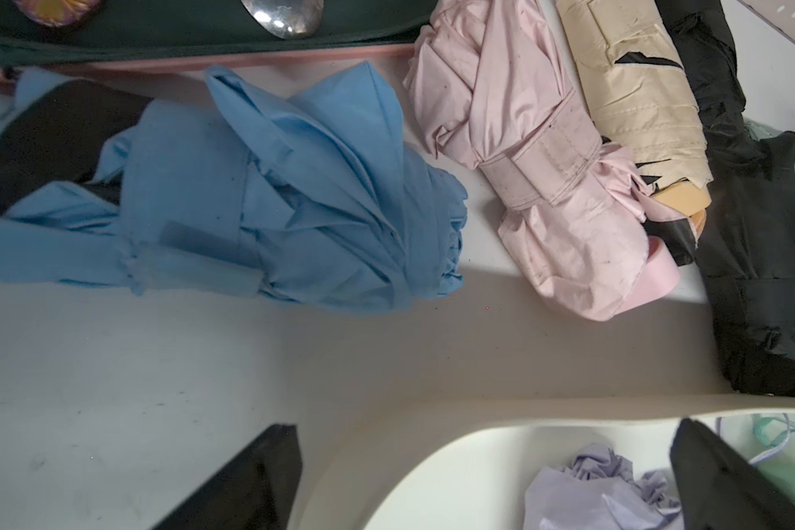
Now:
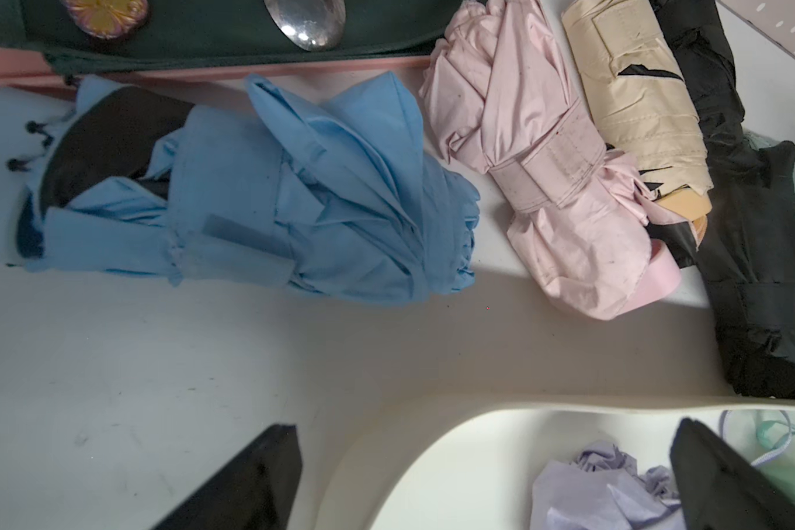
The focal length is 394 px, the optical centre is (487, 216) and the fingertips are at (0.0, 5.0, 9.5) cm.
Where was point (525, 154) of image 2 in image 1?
[516, 149]
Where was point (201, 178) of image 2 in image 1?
[157, 181]
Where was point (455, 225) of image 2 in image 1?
[440, 227]
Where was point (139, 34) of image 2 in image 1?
[93, 21]
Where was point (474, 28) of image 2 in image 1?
[460, 13]
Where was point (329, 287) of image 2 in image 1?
[303, 296]
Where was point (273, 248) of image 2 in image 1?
[237, 257]
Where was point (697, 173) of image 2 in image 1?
[697, 166]
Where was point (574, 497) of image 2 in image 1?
[568, 508]
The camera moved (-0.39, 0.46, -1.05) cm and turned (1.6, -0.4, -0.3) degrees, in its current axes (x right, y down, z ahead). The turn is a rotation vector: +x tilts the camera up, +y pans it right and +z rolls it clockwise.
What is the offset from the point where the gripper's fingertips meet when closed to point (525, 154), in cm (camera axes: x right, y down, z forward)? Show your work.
Match in image 1: (516, 149)
Lens distortion: small
Without the rotation = (516, 149) rotated by (-1.6, 0.4, 0.3) degrees = (519, 160)
Shift in x = 519 − 525 = -6 px, too small to triangulate
Depth ≈ 19.8 cm
Right of the camera ≈ 1.9 cm
Down from the camera ≈ -2.9 cm
Offset = (right, down, depth) − fingertips = (1.9, -2.9, 19.8) − (0.0, 5.0, 9.5) = (1.9, -7.9, 10.3) cm
Would closing now pinch that exact spot? no
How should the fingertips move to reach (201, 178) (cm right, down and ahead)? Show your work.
Match in image 1: (157, 181)
Lens distortion: small
Without the rotation = (157, 181) rotated by (-1.6, 0.4, 0.3) degrees = (163, 191)
Shift in x = 163 − 201 = -38 px
Pixels from centre = 163 − 487 = -324 px
Depth = (focal length × move right − pixels from centre × move ahead) ÷ shift = (394 × (-0.39) − (-324) × (-1.05)) ÷ (-38) = (-153.66 − 340.2) ÷ (-38) = -493.86 ÷ (-38) = 13.0 cm
Right of the camera = (x − centre x) × depth ÷ focal length = (201 − 487) × 13.0 ÷ 394 = -9.4 cm
Down from the camera = (y − centre y) × depth ÷ focal length = (178 − 216) × 13.0 ÷ 394 = -1.3 cm
Offset = (right, down, depth) − fingertips = (-9.4, -1.3, 13.0) − (0.0, 5.0, 9.5) = (-9.4, -6.3, 3.5) cm
Would closing now pinch that exact spot? no
